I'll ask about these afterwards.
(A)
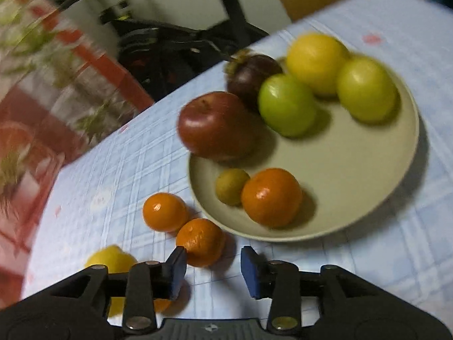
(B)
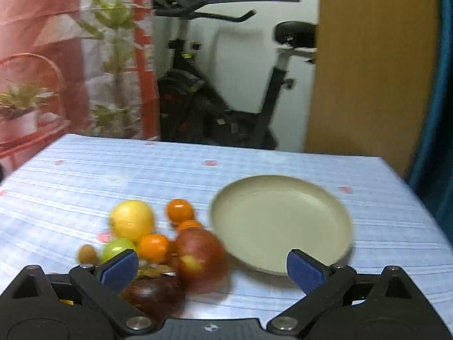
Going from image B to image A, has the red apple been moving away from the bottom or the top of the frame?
the bottom
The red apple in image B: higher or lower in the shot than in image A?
lower
